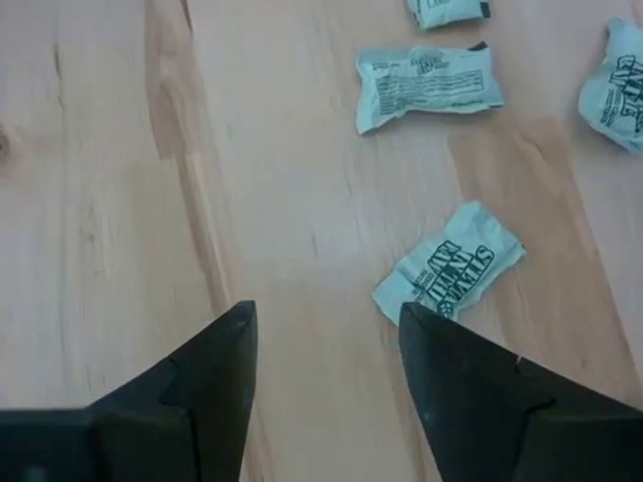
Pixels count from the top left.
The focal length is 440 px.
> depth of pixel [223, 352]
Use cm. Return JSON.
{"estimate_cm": 7.5}
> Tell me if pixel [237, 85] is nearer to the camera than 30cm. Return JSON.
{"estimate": true}
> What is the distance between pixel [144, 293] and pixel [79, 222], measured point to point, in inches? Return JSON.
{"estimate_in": 1.5}
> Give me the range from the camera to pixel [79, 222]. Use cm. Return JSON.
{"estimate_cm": 15.8}
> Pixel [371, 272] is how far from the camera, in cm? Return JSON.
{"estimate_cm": 16.1}
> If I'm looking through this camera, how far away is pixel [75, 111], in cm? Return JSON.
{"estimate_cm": 16.4}
